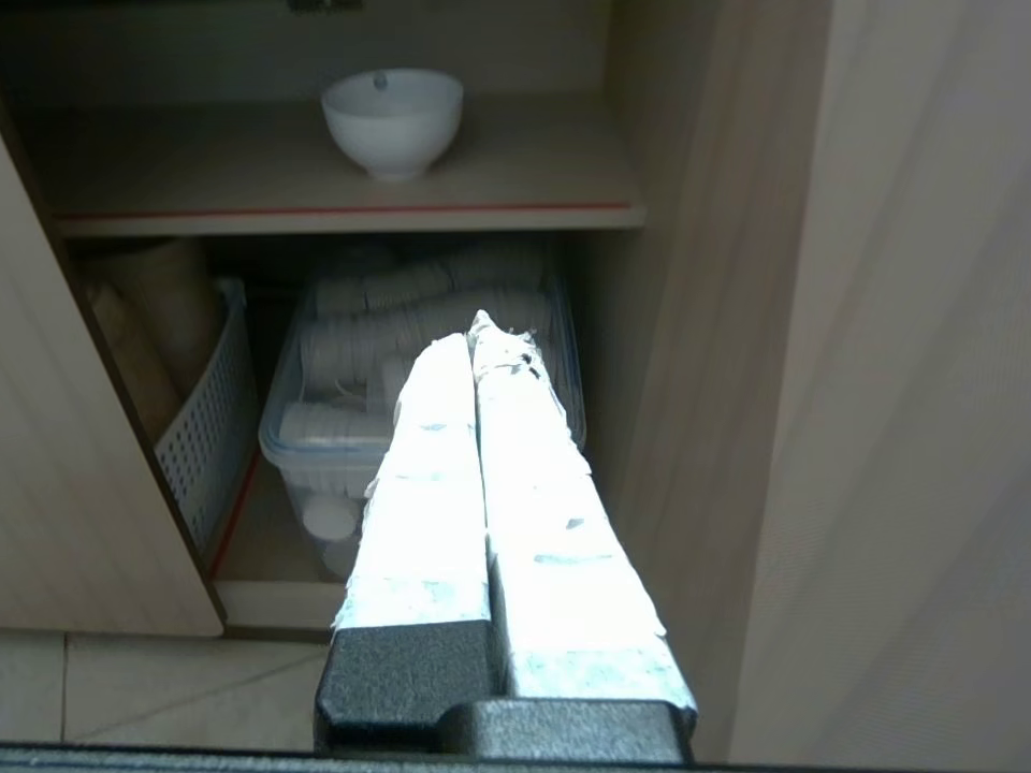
Would cropping away the left half of the photo leave the red strip in it? no
If the image is split into two equal columns numbered 0 and 1 from the right, which holds the red strip, column 0 or column 1? column 1
